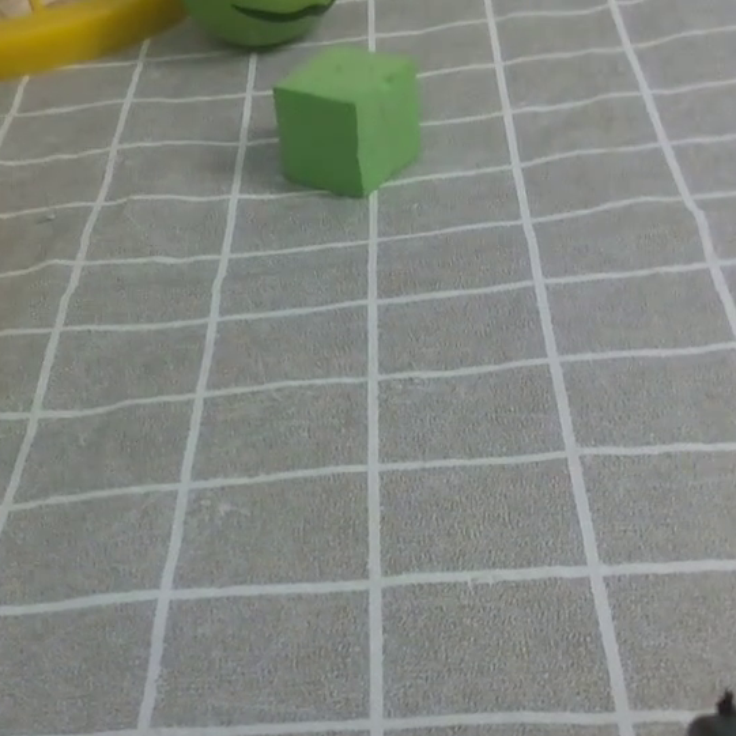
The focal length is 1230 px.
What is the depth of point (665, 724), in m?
0.248
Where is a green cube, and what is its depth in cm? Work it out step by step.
Location: (346, 98)
Edges: (277, 124), (417, 119)
Span in the image = √((417 - 277)² + (124 - 119)²) = 140 px
Real span ≈ 4.9 cm
Distance from the camera = focal length · real span / span in the image = 1230 · 4.9 / 140 = 43.0 cm
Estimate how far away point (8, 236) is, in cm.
43.9
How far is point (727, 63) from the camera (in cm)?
45.4
